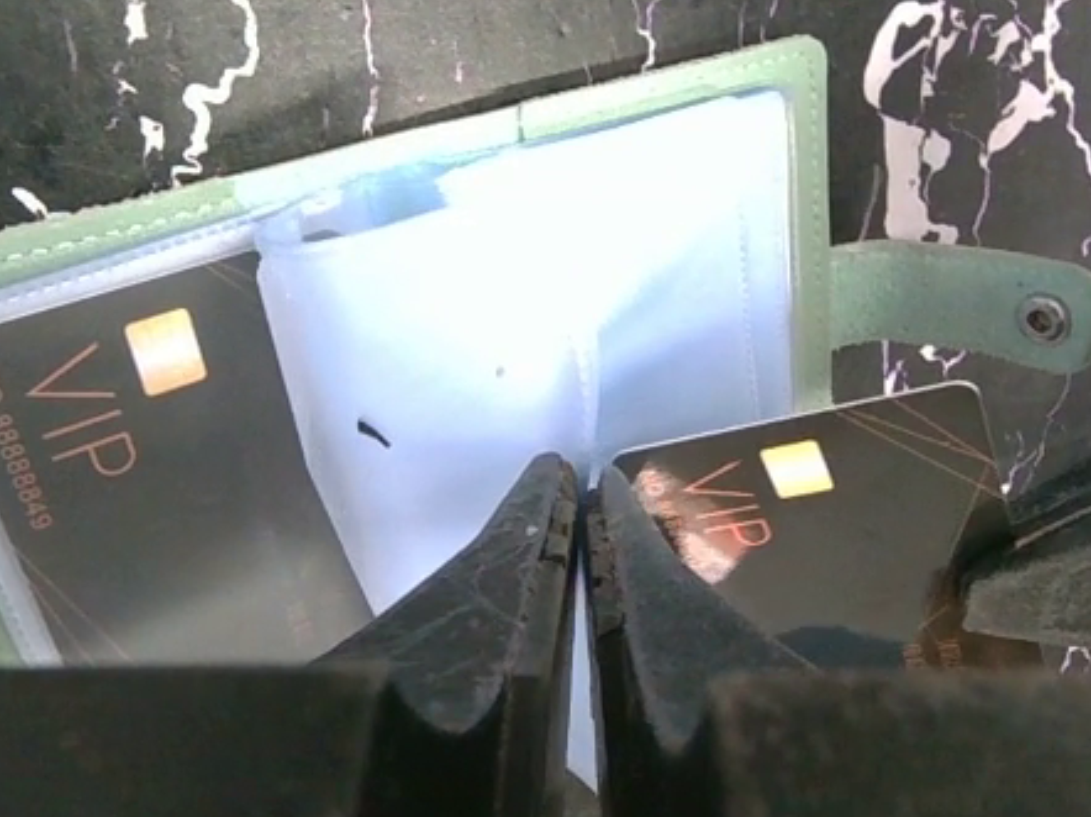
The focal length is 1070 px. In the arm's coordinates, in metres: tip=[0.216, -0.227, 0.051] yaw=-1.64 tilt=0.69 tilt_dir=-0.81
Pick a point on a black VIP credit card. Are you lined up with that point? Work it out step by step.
Black VIP credit card: pixel (114, 393)
Spot straight below the gripper: (500, 413)
Offset right in the image ≈ -0.055 m
Offset up in the image ≈ 0.014 m
Image right, in the arm's axes = (cos(yaw), sin(yaw)) = (cos(-1.64), sin(-1.64)) = (-0.069, -0.998)
Image up, in the arm's axes = (-sin(yaw), cos(yaw)) = (0.998, -0.069)
Move = offset right × image right + offset up × image up = -0.055 × (-0.069, -0.998) + 0.014 × (0.998, -0.069) = (0.018, 0.054) m
Goal = tip + move = (0.216, -0.227) + (0.018, 0.054) = (0.234, -0.173) m
Length of the move = √(0.018² + 0.054²) = 0.057 m
Lined up (within 0.02 m)? 0.057 ≥ 0.02, so no
